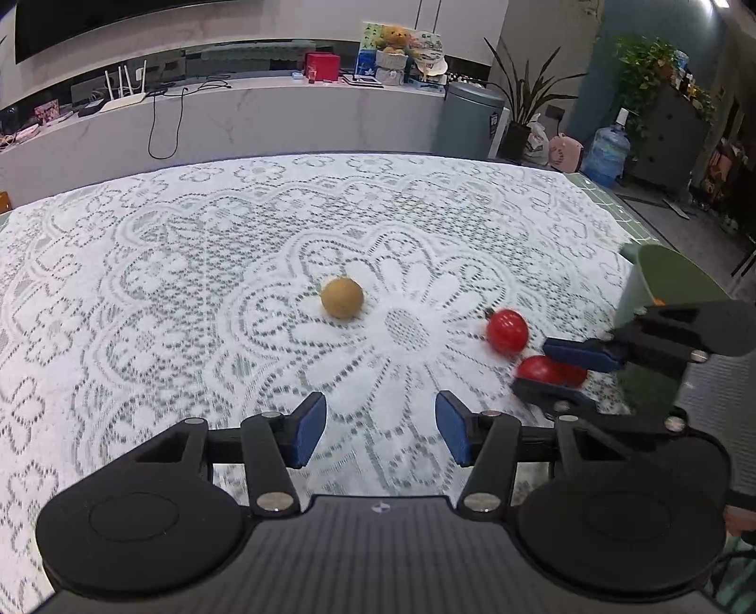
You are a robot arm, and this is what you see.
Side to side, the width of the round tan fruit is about 1.1 in.
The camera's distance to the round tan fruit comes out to 8.8 in.
